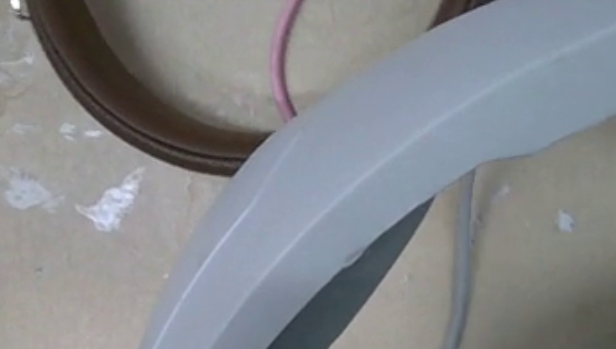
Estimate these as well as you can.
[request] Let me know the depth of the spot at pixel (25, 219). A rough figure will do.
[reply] 0.29 m
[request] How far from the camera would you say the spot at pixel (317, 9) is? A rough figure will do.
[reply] 0.27 m
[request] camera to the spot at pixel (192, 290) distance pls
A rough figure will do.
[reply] 0.10 m
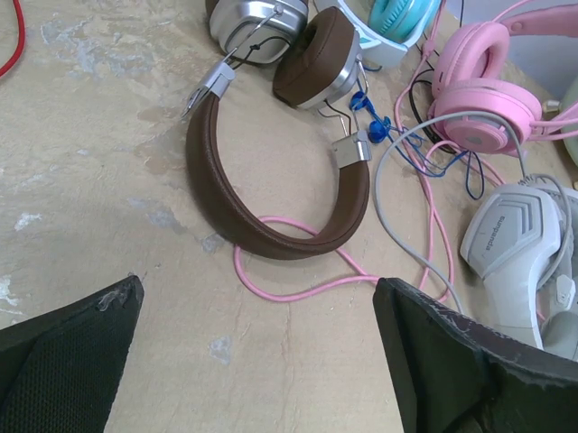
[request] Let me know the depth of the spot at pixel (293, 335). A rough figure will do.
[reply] 0.28 m
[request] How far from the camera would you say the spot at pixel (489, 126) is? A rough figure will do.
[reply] 0.40 m
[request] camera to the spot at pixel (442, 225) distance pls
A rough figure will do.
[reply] 0.42 m
